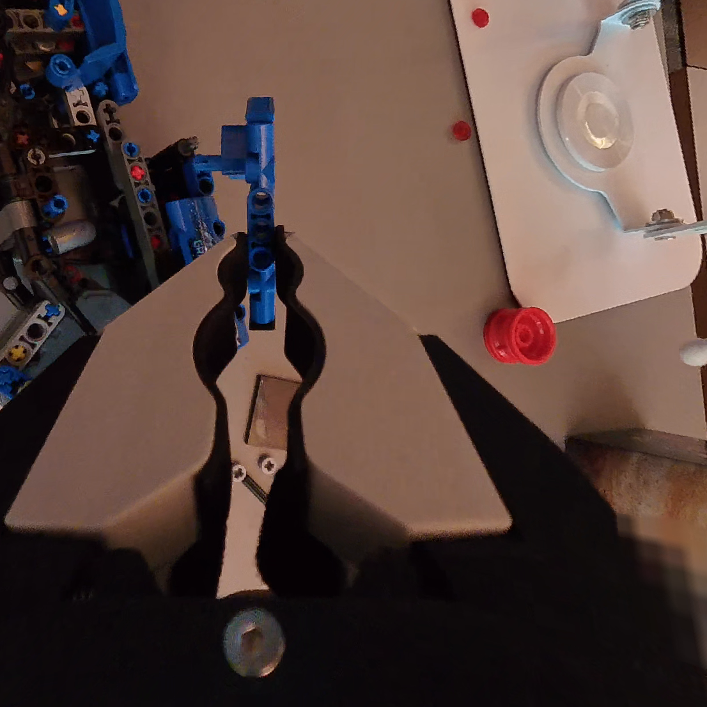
Along the optical axis, the spot at (x=457, y=368) is offset behind the spot at (x=2, y=442) by 2.6 centimetres.
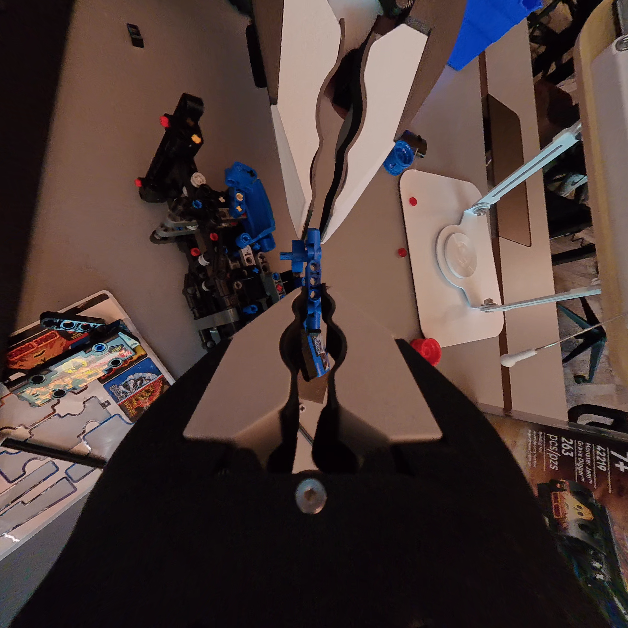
Along the optical axis, the blue hub at (x=399, y=158) is offset behind the spot at (x=316, y=384) by 7.2 centimetres.
